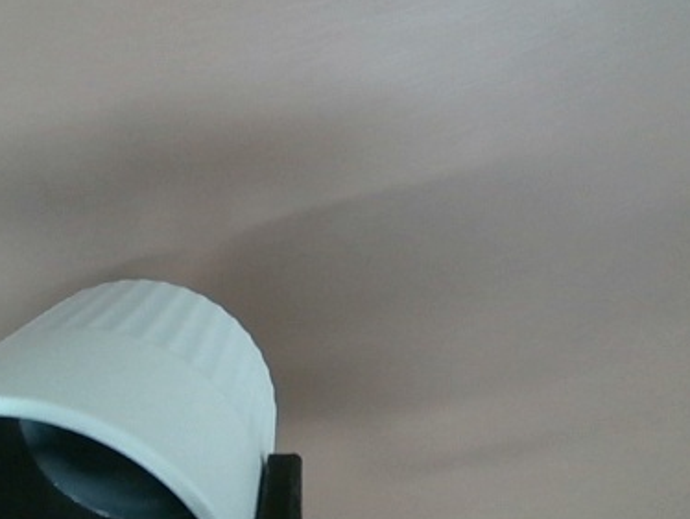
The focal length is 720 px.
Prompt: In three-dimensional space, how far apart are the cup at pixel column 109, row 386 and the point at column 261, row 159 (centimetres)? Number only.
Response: 11.8

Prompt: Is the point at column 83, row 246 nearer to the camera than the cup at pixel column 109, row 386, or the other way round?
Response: cup at pixel column 109, row 386

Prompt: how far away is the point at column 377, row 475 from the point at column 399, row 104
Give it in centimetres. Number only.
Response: 12.8

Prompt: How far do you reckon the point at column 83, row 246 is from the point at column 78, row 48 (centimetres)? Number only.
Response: 6.3

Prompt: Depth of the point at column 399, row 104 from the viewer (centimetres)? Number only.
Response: 22.6

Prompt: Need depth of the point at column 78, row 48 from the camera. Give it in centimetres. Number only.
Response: 21.7

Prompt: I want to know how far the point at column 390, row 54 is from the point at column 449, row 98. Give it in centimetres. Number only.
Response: 2.3

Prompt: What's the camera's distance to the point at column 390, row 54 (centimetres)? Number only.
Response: 22.3

